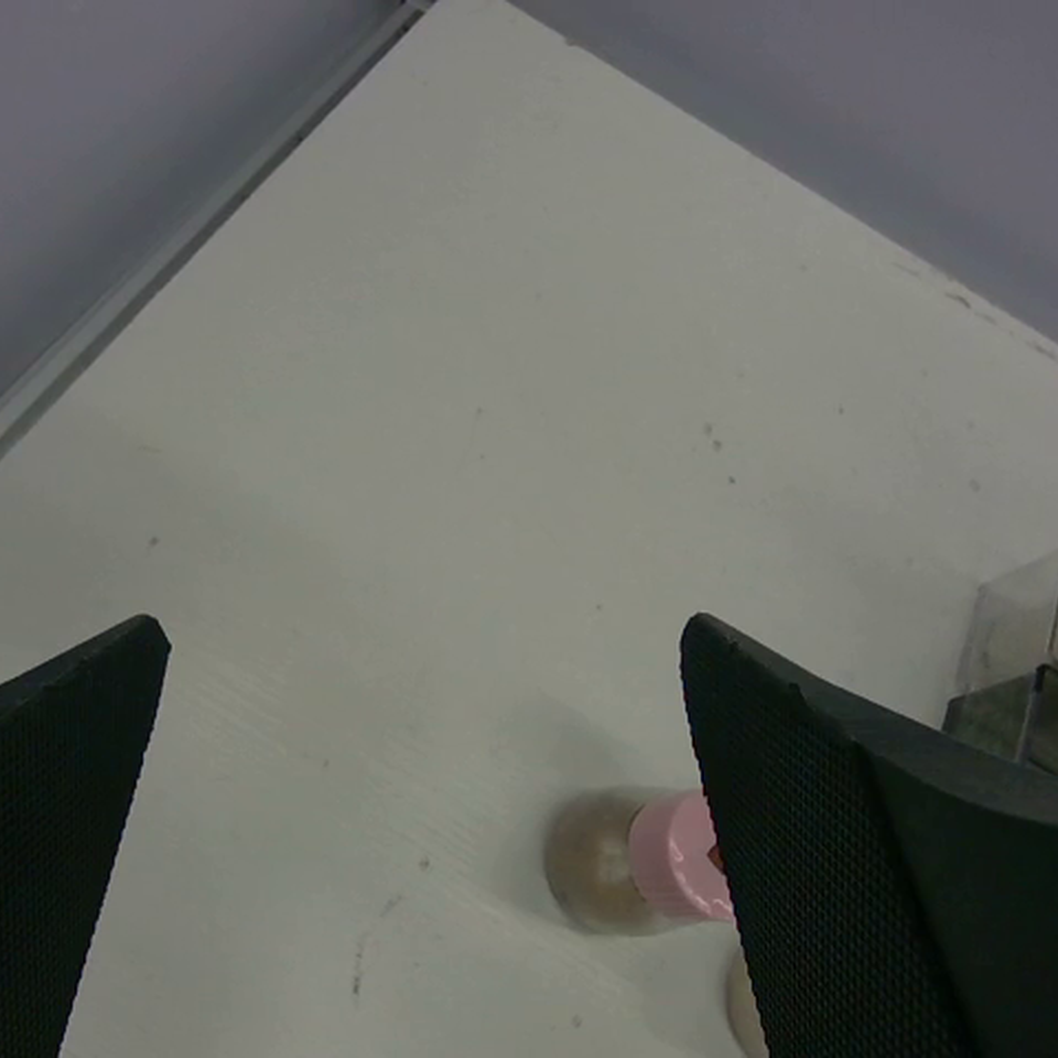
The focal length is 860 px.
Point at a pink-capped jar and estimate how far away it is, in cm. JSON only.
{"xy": [633, 865], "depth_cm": 32.0}
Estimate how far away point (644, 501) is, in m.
0.48
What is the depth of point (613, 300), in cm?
52.8
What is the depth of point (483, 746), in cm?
40.3
